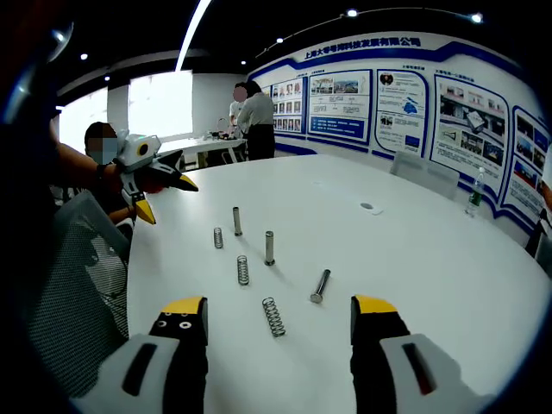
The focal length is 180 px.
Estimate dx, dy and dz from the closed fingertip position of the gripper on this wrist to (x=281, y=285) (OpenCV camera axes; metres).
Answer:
(0.000, 0.041, 0.118)

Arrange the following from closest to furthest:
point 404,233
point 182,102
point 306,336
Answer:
point 306,336, point 404,233, point 182,102

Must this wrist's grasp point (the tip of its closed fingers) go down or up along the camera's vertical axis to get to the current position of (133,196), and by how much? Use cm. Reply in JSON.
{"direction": "up", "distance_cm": 8.9}

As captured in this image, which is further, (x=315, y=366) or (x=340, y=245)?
(x=340, y=245)

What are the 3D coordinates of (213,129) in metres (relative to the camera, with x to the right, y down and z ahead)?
(-1.673, -2.128, 4.098)

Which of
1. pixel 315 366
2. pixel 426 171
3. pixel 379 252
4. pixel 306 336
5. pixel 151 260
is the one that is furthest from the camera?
pixel 426 171

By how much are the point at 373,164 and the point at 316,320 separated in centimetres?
230.3

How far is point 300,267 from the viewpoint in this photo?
0.911 ft

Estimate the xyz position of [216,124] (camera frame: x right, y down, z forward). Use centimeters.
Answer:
(-159.2, -227.0, 409.2)

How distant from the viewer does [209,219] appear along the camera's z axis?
402mm

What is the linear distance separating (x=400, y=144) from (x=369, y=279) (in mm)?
2051

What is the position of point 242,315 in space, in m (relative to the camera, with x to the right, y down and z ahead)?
(-0.045, 0.126, 0.197)

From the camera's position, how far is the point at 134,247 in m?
0.29

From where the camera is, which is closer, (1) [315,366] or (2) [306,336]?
(1) [315,366]

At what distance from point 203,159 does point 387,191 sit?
3376 mm

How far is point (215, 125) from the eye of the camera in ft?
13.35

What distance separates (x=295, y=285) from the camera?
0.801 feet

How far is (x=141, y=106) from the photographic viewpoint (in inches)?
107.52

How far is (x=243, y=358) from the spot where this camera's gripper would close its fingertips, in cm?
10.3

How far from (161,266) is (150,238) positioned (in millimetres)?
108

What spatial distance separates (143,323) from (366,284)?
32.5cm

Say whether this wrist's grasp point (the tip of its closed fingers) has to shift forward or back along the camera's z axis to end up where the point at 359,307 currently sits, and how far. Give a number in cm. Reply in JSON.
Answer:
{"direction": "back", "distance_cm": 4.0}

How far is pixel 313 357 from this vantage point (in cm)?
14.8

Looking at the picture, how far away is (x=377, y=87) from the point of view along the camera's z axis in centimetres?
155.8

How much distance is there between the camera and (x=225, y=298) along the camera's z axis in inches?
8.59

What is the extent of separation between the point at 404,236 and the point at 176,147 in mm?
2560

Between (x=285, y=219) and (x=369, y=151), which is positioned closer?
(x=285, y=219)
